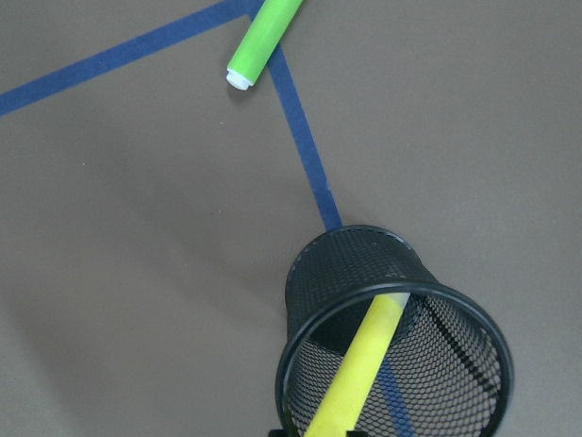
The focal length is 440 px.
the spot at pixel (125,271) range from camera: 25 centimeters
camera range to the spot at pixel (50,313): 26 centimeters
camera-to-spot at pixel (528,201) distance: 25 centimeters
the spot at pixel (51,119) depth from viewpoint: 23 centimeters
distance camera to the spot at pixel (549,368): 27 centimeters
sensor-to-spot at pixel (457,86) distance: 23 centimeters
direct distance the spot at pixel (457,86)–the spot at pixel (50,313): 26 centimeters
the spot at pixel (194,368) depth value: 27 centimeters
